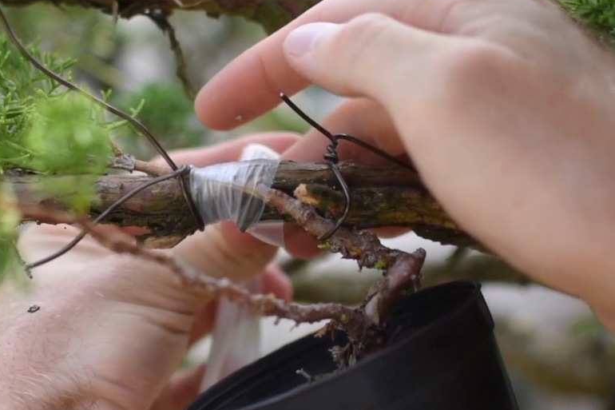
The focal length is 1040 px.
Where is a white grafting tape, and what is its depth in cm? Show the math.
Pixel: (232, 191)
Edges: (193, 200), (273, 181)
Size in pixels = sqrt((273 - 193)**2 + (200 - 181)**2) = 82 px
Actual size ~ 3.1 cm
Depth = focal length * actual size / size in pixels = 1040 * 3.1 / 82 = 39.3 cm
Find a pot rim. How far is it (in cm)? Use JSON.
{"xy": [360, 367], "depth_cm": 34.8}
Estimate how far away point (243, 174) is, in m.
0.39
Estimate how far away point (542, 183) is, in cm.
31.7
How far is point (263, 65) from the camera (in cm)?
45.1
